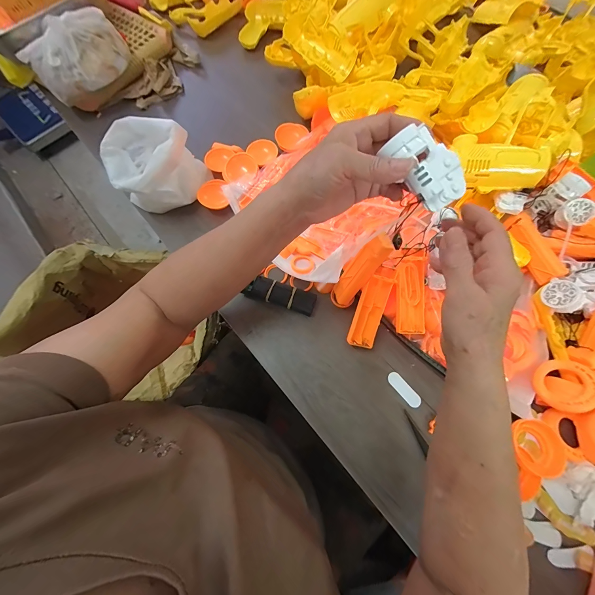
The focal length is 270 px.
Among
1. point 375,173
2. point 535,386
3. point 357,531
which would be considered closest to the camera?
point 375,173

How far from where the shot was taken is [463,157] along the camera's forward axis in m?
0.372

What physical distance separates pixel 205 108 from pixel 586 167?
0.666 metres

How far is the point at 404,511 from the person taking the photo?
0.314m

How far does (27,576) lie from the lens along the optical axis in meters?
0.133

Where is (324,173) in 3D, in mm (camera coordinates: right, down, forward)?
(21, -97, 216)

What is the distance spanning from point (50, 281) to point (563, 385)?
888 millimetres

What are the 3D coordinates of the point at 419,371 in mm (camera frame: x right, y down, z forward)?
(166, 101, 374)

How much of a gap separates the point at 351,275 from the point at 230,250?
158 millimetres

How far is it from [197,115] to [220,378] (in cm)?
54.6

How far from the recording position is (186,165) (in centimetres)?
42.2

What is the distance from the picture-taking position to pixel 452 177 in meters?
0.219

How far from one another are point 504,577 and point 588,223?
1.282 feet

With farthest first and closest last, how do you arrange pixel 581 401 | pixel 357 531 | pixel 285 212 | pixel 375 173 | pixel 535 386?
pixel 357 531 → pixel 535 386 → pixel 581 401 → pixel 285 212 → pixel 375 173

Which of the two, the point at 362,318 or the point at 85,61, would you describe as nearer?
the point at 362,318

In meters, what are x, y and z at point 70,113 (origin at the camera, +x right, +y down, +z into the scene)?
(-0.434, -0.352, 0.525)

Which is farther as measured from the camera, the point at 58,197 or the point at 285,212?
the point at 58,197

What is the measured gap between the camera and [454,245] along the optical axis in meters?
0.212

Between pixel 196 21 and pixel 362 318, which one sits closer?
pixel 362 318

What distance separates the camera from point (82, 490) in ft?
0.549

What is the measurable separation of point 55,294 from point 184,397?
1.276 ft

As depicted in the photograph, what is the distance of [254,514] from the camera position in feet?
0.735

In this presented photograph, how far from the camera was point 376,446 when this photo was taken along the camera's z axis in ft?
1.121
